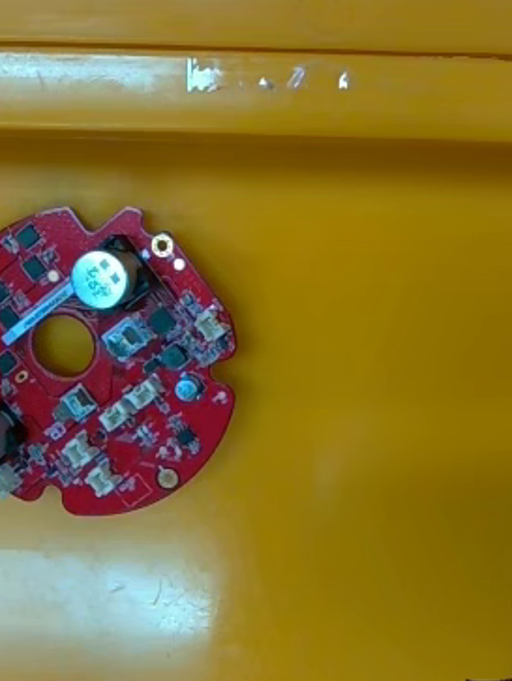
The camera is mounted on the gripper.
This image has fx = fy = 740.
In the comparison between the round red circuit board at (75,366) and point (141,107), the closer to the camera is point (141,107).
Along the camera's viewing axis, point (32,177) is 21.5 cm out.
The vector from point (147,522) to the round red circuit board at (75,366) has a length of 6.0 cm.
From the viewpoint of this photo, point (179,323) is 21.3 cm away.
Point (237,306) is at a depth of 22.2 cm.
The range from the camera to point (254,357) is 22.7 cm.
Out of point (124,291) and point (147,522), closest to the camera is point (124,291).
